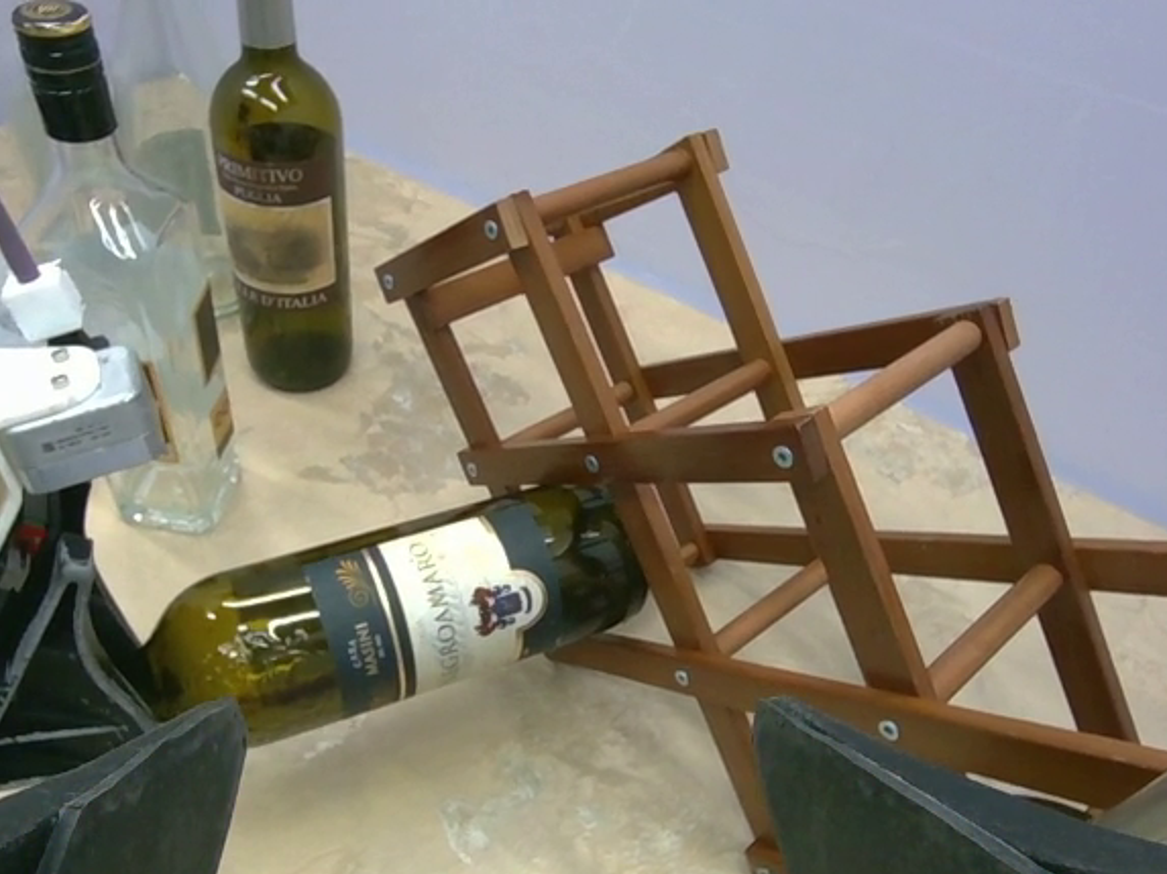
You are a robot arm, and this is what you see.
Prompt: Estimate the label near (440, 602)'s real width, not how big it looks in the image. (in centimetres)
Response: About 6.3 cm, judging by the image.

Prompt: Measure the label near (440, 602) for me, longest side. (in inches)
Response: Roughly 3.9 in.

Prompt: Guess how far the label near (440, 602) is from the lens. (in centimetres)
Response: Depth: 36.2 cm.

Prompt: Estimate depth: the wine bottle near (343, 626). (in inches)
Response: Looks like 13.7 in.

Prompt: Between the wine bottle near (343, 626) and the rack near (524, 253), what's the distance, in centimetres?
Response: My estimate is 16.4 cm.

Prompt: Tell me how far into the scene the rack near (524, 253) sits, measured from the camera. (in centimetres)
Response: Roughly 34.9 cm from the viewpoint.

